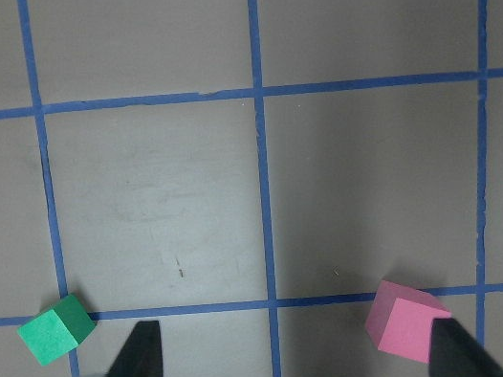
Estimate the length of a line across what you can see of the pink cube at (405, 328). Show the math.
Actual span: about 7.5 cm
Edge pixels: (396, 354), (419, 290)
Span in pixels = sqrt((419 - 396)^2 + (354 - 290)^2) = 68 px
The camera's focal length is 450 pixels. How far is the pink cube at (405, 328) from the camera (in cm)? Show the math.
Distance from the camera = focal length * actual span / span in pixels = 450 * 7.5 / 68 = 49.6 cm
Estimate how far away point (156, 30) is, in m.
0.467
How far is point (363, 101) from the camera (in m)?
0.478
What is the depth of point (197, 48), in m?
0.469
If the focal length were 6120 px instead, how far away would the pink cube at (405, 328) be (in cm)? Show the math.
Distance from the camera = focal length * actual span / span in pixels = 6120 * 7.5 / 68 = 675.0 cm
